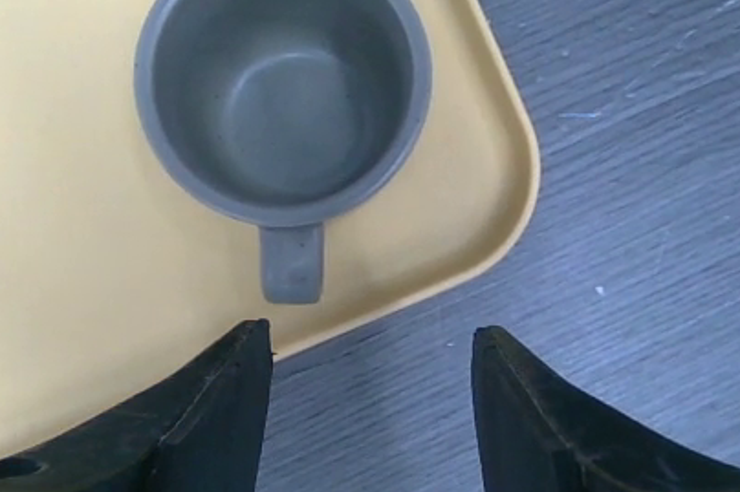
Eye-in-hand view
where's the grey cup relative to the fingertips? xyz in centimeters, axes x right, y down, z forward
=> (-2.5, -7.1, 5.5)
